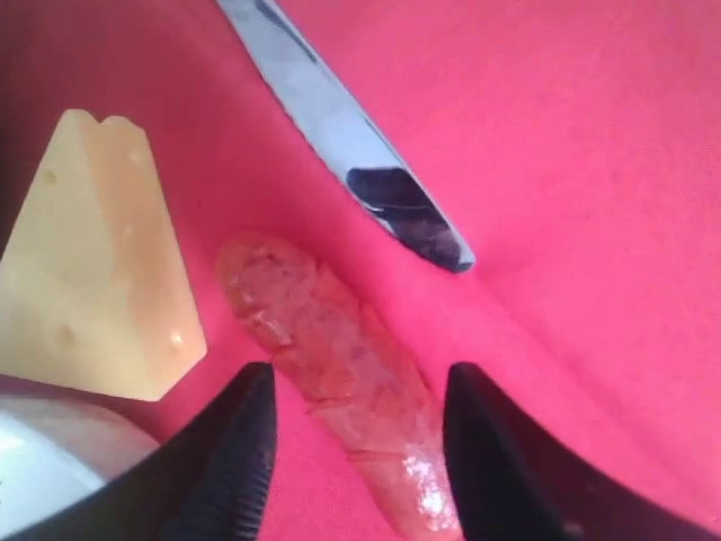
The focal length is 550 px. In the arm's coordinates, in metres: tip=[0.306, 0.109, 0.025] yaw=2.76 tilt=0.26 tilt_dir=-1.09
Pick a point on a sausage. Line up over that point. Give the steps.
Sausage: at (327, 338)
Spot straight below the gripper: (365, 371)
Error right in the image ≈ -0.009 m
Error up in the image ≈ 0.007 m
Image right, in the arm's axes = (cos(yaw), sin(yaw)) = (cos(2.76), sin(2.76)) = (-0.928, 0.372)
Image up, in the arm's axes = (-sin(yaw), cos(yaw)) = (-0.372, -0.928)
Move = error right × image right + error up × image up = -0.009 × (-0.928, 0.372) + 0.007 × (-0.372, -0.928) = (0.006, -0.010) m
New position = tip + move = (0.306, 0.109) + (0.006, -0.010) = (0.312, 0.099) m
Length of the move = √(0.006² + (-0.010)²) = 0.012 m
Lined up before the move (within 0.02 m)? 0.012 < 0.02, so yes
